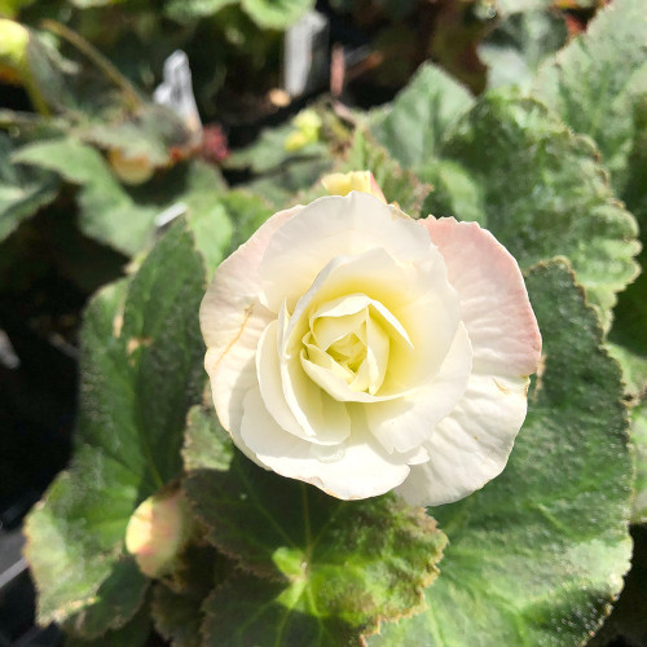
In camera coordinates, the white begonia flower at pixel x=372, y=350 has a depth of 20.8cm.
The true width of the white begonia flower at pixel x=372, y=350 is 6.9cm.
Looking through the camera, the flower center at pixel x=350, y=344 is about 21.2cm away.
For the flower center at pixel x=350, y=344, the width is 2.1cm.
